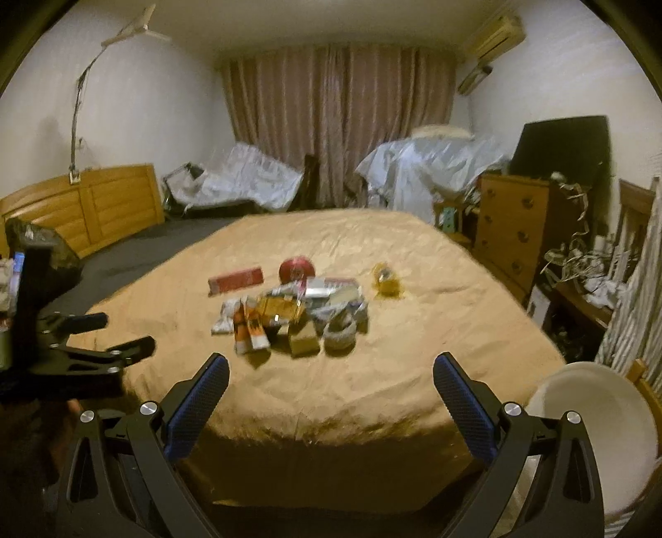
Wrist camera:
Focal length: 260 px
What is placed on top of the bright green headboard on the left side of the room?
The headboard is brown wood, not green.
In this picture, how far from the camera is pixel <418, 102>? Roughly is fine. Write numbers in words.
two hundred twelve centimetres
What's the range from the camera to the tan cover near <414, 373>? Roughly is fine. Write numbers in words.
thirty-one centimetres
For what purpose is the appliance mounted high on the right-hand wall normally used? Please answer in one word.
Cooling
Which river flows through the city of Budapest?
The Danube flows through Budapest.
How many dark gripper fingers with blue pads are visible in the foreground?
Two gripper fingers
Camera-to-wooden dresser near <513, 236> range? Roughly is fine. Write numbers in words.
one hundred fifteen centimetres
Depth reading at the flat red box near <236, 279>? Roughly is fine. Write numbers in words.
fifty-five centimetres
